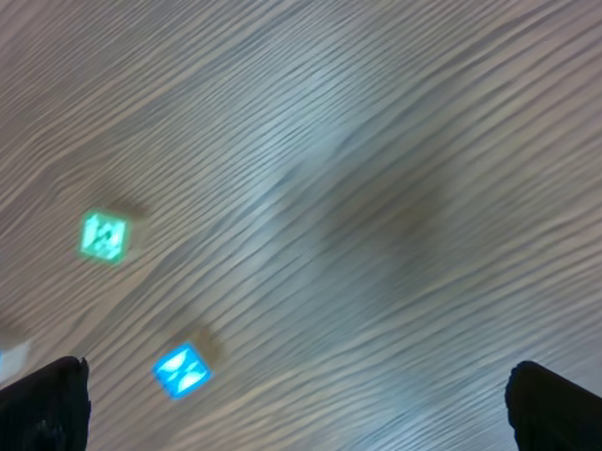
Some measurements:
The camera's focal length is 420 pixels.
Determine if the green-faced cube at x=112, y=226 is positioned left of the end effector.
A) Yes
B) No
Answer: A
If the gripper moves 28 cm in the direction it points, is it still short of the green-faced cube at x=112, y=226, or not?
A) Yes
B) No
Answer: B
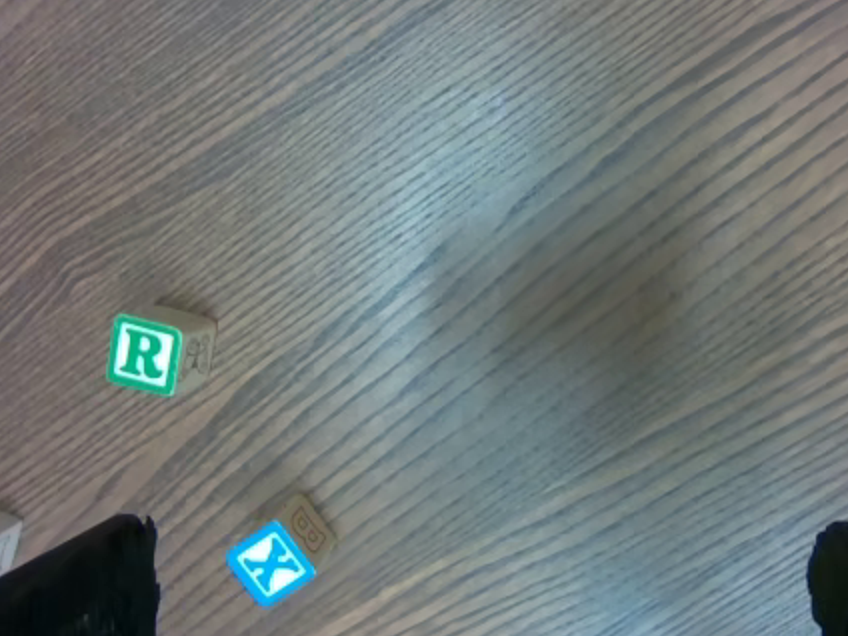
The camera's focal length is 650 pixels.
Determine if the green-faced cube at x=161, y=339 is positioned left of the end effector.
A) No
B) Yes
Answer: B
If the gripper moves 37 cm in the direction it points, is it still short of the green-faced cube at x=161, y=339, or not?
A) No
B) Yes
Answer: A
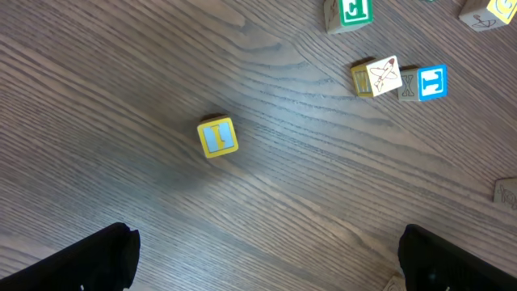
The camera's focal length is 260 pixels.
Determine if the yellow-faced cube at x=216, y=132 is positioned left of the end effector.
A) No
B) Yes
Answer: B
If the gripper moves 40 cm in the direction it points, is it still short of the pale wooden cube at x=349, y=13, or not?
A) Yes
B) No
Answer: B
